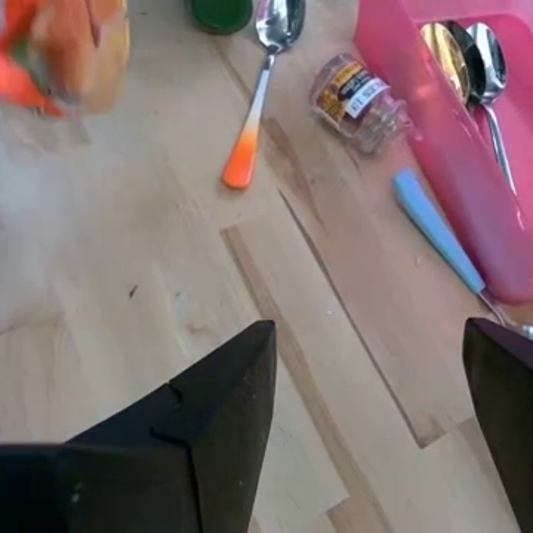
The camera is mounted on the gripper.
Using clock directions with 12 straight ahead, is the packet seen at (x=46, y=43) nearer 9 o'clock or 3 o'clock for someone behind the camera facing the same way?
9 o'clock

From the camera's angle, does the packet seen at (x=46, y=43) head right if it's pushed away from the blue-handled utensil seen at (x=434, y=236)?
no

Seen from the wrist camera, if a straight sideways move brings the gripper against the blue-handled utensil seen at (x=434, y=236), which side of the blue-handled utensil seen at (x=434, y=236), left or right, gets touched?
left

